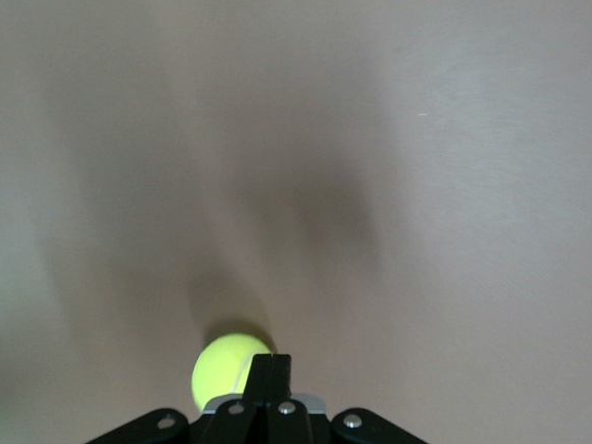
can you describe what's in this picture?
a bright yellow-green ball, which looks like a tennis ball, sits at the bottom of the view next to a black gripper with visible screws. the rest is a plain greyish surface with soft shadows and nothing else on it.

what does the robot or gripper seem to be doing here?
it looks like it's picking up or letting go of a tennis ball.

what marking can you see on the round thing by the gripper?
a pale curved line

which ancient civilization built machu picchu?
the inca built it in the 15th century.

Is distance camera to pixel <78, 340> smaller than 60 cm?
Yes.

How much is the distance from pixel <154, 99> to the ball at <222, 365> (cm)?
20.4

